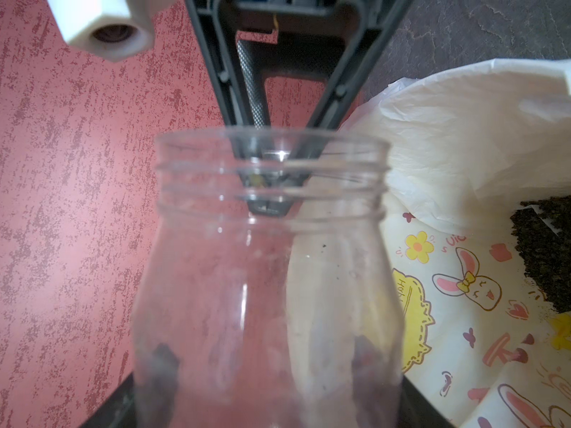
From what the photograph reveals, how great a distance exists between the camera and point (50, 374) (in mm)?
332

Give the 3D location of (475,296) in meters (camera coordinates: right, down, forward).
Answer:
(0.208, 0.085, 0.287)

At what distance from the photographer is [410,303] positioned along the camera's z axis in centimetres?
27.8

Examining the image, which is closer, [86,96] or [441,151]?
[441,151]

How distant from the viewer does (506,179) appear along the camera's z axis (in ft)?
0.806

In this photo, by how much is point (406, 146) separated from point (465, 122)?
0.140 ft

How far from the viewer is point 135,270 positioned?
0.399 metres

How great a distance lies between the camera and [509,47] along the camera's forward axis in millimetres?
399

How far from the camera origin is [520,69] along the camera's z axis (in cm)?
12.5

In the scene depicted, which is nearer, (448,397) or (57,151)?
(448,397)

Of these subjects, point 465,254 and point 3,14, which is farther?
point 3,14

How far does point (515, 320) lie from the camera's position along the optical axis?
27.3cm

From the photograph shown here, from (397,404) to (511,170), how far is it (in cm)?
24.5

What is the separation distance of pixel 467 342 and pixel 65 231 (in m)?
0.549

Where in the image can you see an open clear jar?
(268, 278)

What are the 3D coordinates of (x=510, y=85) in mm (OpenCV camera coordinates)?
(117, -63, 138)

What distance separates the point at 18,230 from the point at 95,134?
18.3 centimetres

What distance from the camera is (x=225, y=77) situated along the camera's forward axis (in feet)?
0.239
